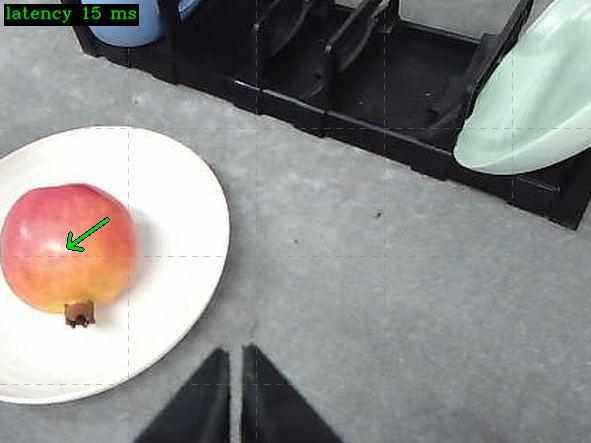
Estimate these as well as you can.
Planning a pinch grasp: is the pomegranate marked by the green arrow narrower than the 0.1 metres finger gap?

Yep

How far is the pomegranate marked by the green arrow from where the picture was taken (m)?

0.342 metres

